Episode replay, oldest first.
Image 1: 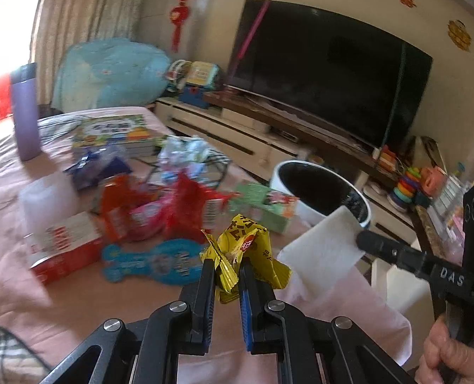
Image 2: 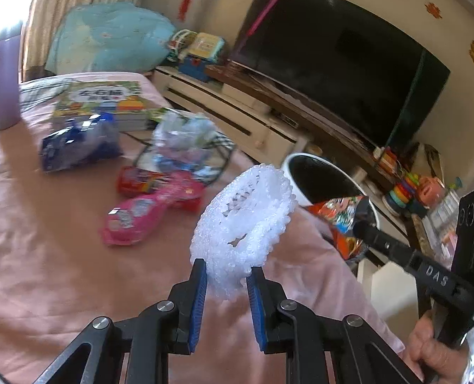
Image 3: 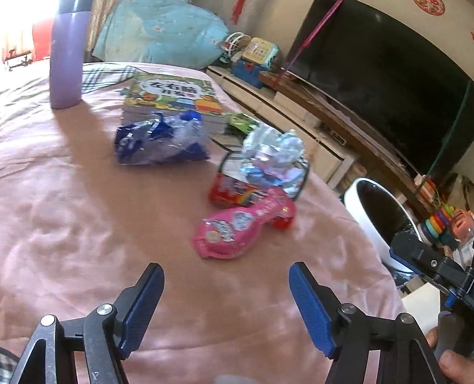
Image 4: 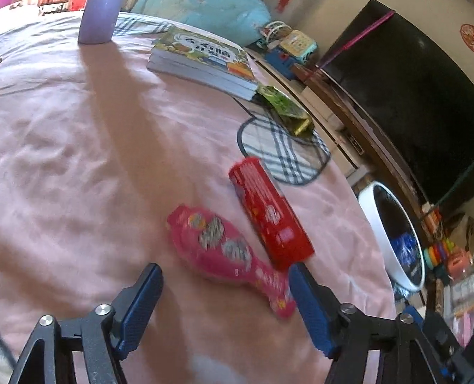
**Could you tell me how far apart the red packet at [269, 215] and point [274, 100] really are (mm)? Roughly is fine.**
I'd say 205 mm.

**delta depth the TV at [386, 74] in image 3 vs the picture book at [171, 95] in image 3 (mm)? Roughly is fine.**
540 mm.

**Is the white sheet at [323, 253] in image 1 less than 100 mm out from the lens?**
No

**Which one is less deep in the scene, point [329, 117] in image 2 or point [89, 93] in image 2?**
Point [89, 93] in image 2.

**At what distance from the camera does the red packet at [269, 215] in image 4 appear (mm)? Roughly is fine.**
I'd say 153 mm.

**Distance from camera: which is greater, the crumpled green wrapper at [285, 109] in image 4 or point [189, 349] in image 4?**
My answer is the crumpled green wrapper at [285, 109] in image 4.

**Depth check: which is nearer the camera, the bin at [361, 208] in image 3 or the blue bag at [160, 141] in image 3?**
Looks like the blue bag.

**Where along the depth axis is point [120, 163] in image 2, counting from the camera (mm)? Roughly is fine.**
It's about 254 mm away.

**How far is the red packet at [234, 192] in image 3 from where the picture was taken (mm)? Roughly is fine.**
The red packet at [234, 192] in image 3 sits about 222 mm away.

